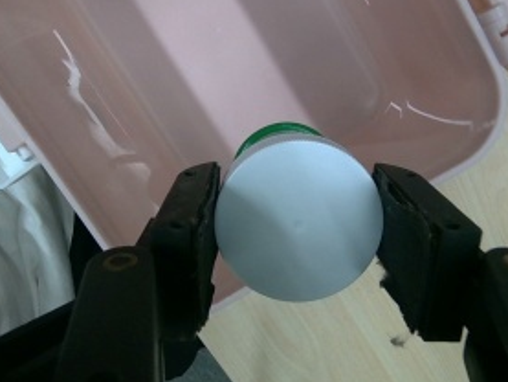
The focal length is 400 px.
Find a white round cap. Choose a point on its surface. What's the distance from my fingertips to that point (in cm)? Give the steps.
Where the fingertips would meet: pixel (291, 191), depth ≈ 11.2 cm
White round cap: pixel (299, 204), depth ≈ 8.9 cm
Forward = object depth - fingertip depth = 8.9 - 11.2 = -2.3 cm
Right of the fingertips ≈ 0.0 cm
Down from the fingertips ≈ 0.2 cm
Distance = √(forward² + right² + down²) = √((-2.3)² + 0.0² + 0.2²) = 2.3 cm
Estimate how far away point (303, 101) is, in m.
0.262
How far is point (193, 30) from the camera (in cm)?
25.6
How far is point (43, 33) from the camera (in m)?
0.253
